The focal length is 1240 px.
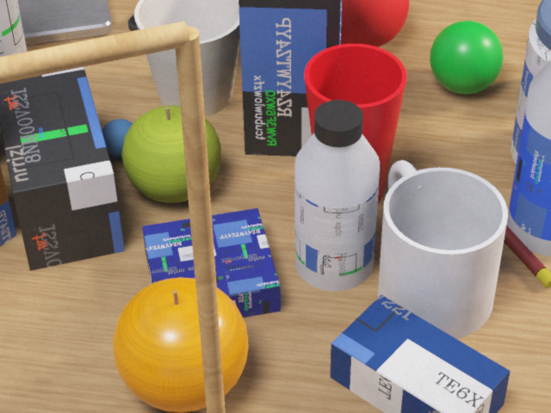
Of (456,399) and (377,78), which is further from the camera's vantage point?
(377,78)

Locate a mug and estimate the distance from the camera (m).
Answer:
[442,224], 0.831 m

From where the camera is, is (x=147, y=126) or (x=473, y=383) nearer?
(x=473, y=383)

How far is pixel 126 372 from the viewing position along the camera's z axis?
731 millimetres

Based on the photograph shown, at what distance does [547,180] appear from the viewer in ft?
2.653

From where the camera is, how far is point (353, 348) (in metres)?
0.753

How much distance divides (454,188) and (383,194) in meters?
0.101

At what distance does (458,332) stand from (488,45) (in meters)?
0.253

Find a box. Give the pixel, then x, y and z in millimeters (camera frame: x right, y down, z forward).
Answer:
[414, 365], at (83, 95, 743)

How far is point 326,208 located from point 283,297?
82 mm

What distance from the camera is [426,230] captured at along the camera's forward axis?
2.738 feet

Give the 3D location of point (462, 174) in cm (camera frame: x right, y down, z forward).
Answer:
(12.0, -2.1, 79.5)

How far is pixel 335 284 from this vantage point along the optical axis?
829 millimetres

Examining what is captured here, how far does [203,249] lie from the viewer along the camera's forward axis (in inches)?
18.73

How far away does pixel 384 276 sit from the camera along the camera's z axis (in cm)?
79.8

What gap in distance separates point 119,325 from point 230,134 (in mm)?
251

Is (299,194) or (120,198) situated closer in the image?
(299,194)

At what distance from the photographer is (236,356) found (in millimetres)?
733

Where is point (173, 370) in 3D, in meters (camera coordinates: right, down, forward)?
(-0.059, 0.094, 0.715)
